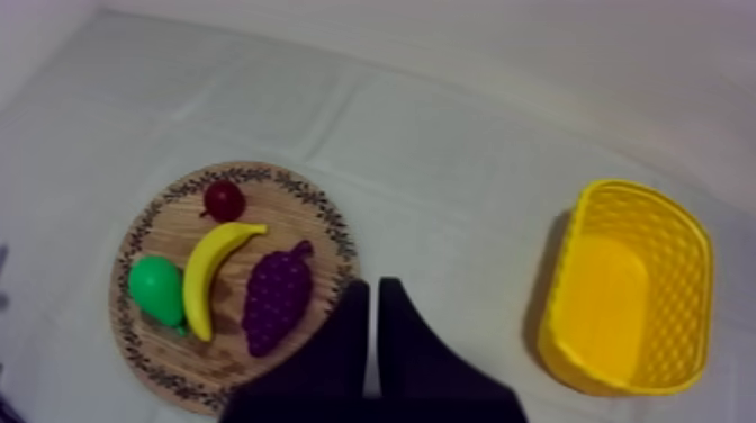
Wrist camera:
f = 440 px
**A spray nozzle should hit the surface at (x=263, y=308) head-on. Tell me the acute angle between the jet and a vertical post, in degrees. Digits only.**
12

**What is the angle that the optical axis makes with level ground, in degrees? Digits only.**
62

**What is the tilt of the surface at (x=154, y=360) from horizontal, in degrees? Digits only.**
8

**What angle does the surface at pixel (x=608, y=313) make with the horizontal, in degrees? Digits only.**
2

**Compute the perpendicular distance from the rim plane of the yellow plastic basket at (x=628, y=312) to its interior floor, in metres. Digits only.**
0.11

